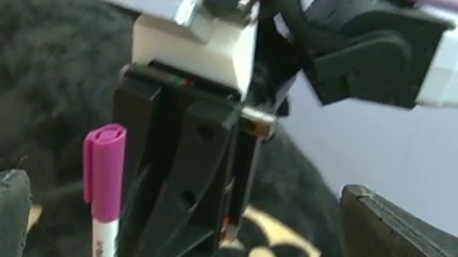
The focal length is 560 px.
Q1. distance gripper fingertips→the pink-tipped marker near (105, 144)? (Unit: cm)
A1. 5.8

